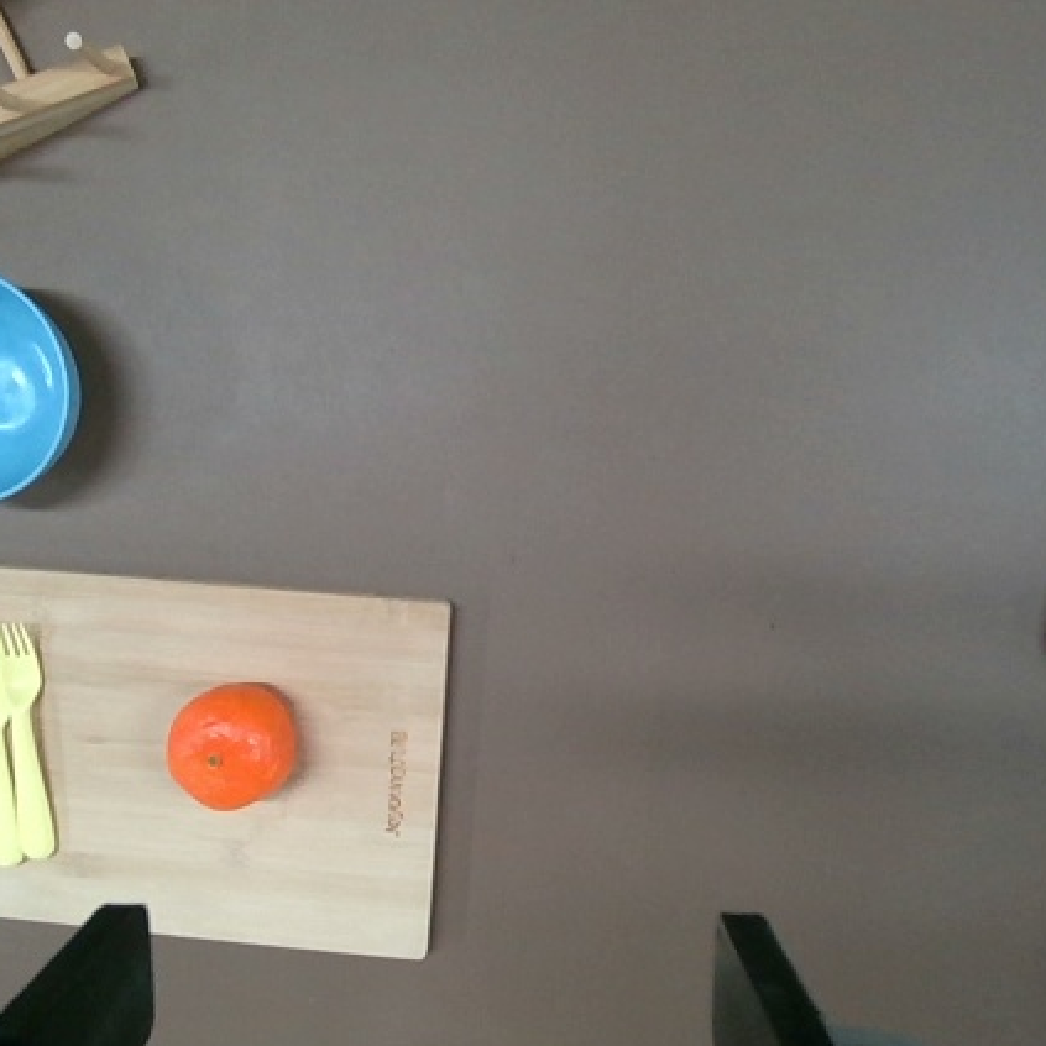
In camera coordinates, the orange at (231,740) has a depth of 55.4 centimetres.
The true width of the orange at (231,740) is 7.8 centimetres.
